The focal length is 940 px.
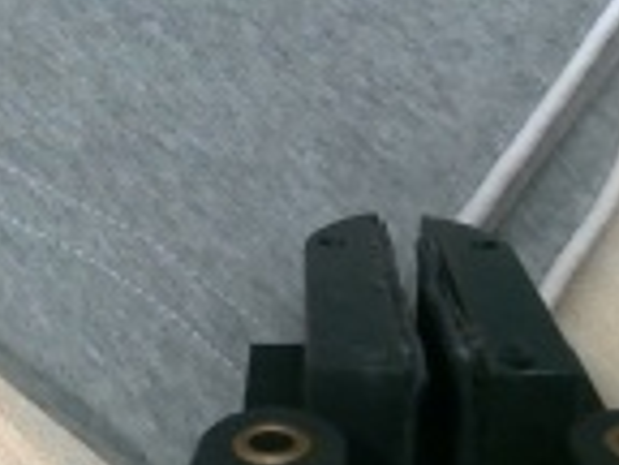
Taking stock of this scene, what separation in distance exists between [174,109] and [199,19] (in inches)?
0.63

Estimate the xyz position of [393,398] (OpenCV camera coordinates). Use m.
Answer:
(0.007, 0.014, 0.077)

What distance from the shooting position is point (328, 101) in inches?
5.43

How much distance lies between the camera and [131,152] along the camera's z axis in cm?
13.7

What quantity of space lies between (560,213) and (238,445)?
0.216 feet

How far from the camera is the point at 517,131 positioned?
12.4cm

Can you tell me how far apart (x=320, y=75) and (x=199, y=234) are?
3.1 centimetres

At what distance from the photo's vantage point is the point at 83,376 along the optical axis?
0.12 metres

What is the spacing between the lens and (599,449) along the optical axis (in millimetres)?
69

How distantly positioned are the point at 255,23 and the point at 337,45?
0.01 meters

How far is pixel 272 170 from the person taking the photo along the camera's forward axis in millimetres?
131

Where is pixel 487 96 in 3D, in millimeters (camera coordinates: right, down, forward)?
(26, -20, 135)

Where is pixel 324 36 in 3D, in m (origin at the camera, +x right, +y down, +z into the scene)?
(0.002, -0.030, 0.142)

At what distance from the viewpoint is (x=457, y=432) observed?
77mm

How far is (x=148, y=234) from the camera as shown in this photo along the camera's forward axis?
0.13 meters

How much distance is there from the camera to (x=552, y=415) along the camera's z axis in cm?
7.5

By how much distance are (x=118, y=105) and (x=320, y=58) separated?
31mm
